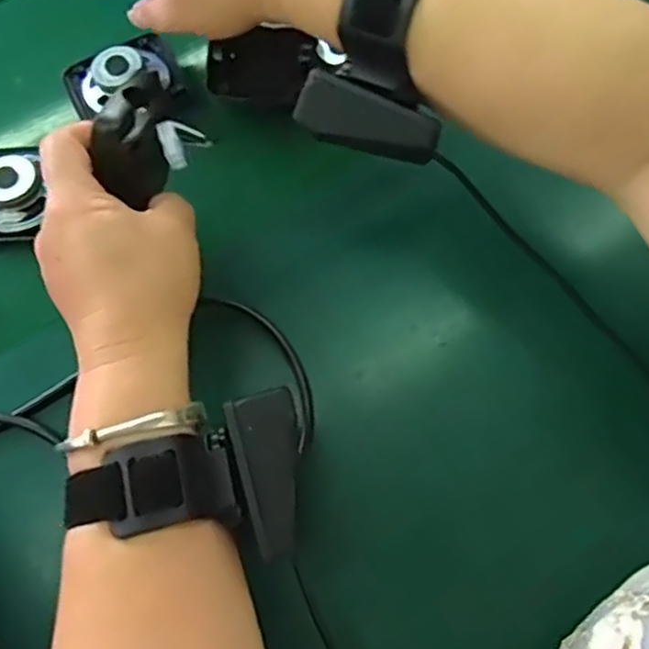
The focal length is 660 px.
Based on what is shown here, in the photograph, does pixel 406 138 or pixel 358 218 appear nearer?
pixel 406 138

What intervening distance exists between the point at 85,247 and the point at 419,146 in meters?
0.16

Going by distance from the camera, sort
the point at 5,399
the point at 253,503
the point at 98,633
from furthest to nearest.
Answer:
the point at 5,399
the point at 253,503
the point at 98,633

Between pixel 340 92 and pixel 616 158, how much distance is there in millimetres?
133

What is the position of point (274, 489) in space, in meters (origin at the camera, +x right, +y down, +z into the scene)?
(-0.021, 0.069, 0.290)

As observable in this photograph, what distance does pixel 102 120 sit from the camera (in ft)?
1.01

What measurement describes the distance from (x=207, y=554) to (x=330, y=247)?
222 mm

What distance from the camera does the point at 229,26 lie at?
0.34 m

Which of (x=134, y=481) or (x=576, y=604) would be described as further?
(x=576, y=604)

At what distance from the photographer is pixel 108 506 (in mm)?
266

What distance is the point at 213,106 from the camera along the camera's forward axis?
433 millimetres

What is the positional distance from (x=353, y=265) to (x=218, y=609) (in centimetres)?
23.1

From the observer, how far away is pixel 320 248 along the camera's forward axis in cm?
43.9

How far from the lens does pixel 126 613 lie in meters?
0.25

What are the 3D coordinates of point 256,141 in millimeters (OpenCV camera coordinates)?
(-44, -124, 435)

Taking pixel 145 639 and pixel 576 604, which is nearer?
pixel 145 639

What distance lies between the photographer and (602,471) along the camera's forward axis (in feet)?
1.19

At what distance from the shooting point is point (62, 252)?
29.6 centimetres

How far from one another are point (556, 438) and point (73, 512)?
256 mm

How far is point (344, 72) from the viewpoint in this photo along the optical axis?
31.4cm

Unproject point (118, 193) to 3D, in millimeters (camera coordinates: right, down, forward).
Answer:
(-96, -64, 315)

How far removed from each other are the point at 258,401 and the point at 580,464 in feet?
0.64

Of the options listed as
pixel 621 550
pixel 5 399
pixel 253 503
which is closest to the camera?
pixel 253 503
